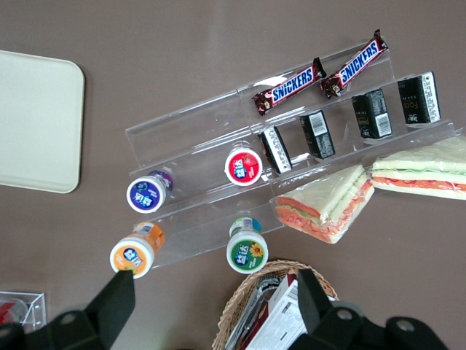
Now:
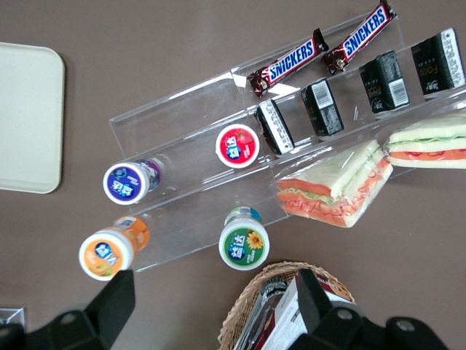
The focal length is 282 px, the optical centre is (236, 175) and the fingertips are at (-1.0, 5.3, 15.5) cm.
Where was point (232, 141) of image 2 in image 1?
[239, 163]
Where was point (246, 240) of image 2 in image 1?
[249, 249]
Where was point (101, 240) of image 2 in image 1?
[129, 246]
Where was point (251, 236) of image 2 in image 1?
[253, 246]
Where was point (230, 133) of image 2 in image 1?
[238, 157]
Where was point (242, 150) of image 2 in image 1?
[247, 171]
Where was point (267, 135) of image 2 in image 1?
[269, 156]
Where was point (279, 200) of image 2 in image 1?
[277, 213]
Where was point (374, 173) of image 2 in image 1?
[357, 196]
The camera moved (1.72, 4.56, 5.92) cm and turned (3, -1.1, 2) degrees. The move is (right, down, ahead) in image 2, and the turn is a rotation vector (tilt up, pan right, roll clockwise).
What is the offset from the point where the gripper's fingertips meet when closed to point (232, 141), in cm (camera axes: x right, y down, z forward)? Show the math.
Same point in image 1: (239, 163)
Lens distortion: small
Corrected for the turn = (239, 163) rotated by (-3, 1.1, -2) degrees = (244, 178)
Parallax in y = 178 - 141 = 37 px
Pixels from centre = 178 - 175 = 3 px
Depth = (focal length * move down - pixels from centre * move ahead) / parallax = (282 * 4.56 - 3 * 5.92) / 37 = (1285.92 - 17.76) / 37 = 1268.16 / 37 = 34.3 cm
Right of the camera = (x - centre x) * depth / focal length = (232 - 236) * 34.3 / 282 = -0.5 cm
Down from the camera = (y - centre y) * depth / focal length = (141 - 175) * 34.3 / 282 = -4.1 cm
From the fingertips = (right, down, depth) - fingertips = (-0.5, -4.1, 34.3) - (-1.0, 5.3, 15.5) = (0.5, -9.4, 18.8) cm
Between the fingers? no
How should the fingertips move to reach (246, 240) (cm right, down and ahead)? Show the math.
Same point in image 1: (249, 249)
Lens distortion: small
Corrected for the turn = (249, 249) rotated by (-3, 1.1, -2) degrees = (258, 265)
Parallax in y = 265 - 240 = 25 px
Pixels from centre = 265 - 175 = 90 px
Depth = (focal length * move down - pixels from centre * move ahead) / parallax = (282 * 4.56 - 90 * 5.92) / 25 = (1285.92 - 532.8) / 25 = 753.12 / 25 = 30.1 cm
Right of the camera = (x - centre x) * depth / focal length = (246 - 236) * 30.1 / 282 = 1.1 cm
Down from the camera = (y - centre y) * depth / focal length = (240 - 175) * 30.1 / 282 = 6.9 cm
From the fingertips = (right, down, depth) - fingertips = (1.1, 6.9, 30.1) - (-1.0, 5.3, 15.5) = (2.1, 1.6, 14.6) cm
Between the fingers? no
